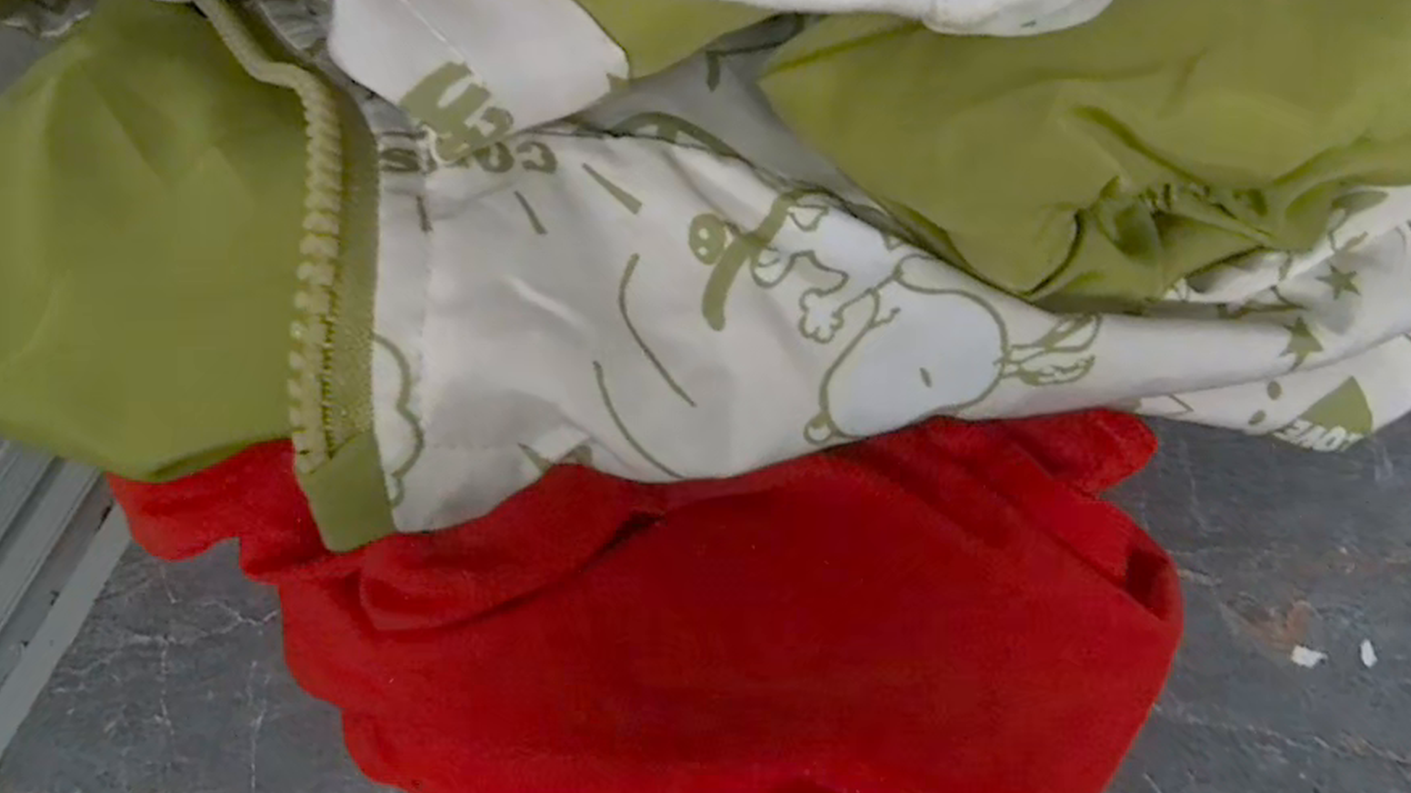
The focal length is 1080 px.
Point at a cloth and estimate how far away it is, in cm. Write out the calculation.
Location: (740, 695)
Edge pixels: (314, 697), (1172, 666)
Apparent span = sqrt((1172 - 314)^2 + (697 - 666)^2) = 859 px
Real span: about 15.3 cm
Depth = focal length * real span / apparent span = 1080 * 15.3 / 859 = 19.2 cm
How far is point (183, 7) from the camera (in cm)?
17.8
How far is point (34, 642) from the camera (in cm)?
25.0
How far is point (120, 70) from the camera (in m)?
0.168
